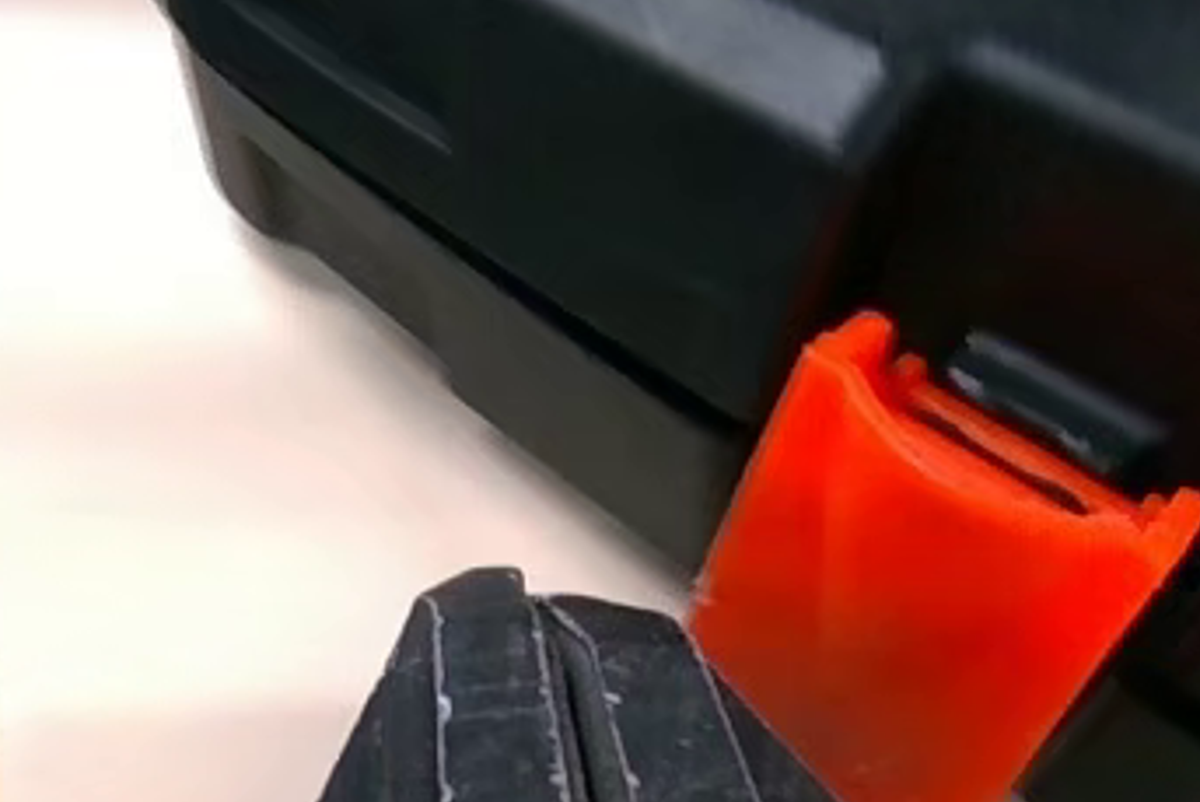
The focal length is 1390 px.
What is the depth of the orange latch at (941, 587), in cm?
9.8
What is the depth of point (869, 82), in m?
0.10
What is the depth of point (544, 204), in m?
0.13
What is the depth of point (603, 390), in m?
0.14
